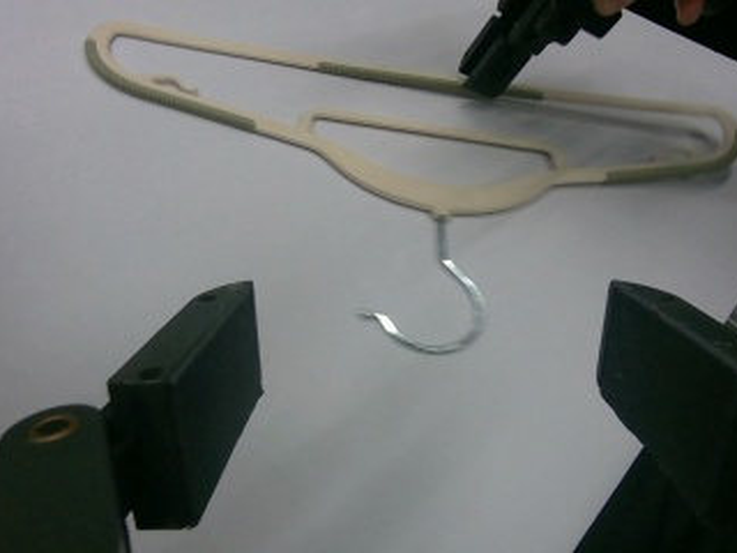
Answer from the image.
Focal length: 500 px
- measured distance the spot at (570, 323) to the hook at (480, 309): 4 centimetres.
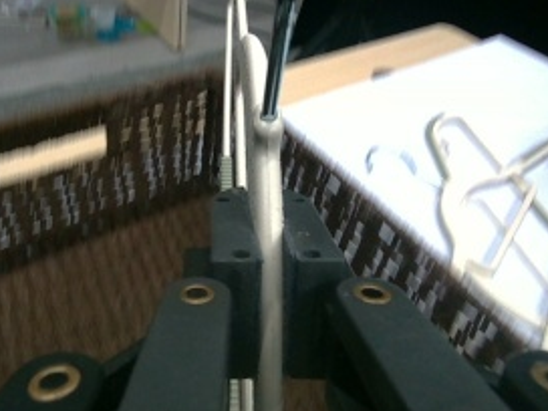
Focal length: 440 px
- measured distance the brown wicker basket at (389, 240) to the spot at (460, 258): 18 centimetres.
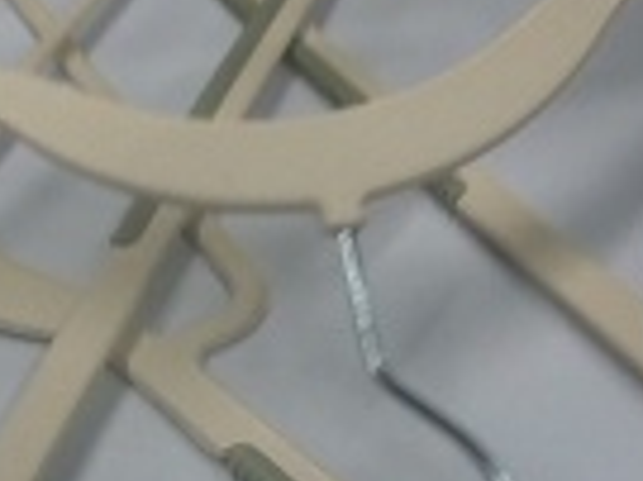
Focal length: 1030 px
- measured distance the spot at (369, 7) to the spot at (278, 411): 13 centimetres.
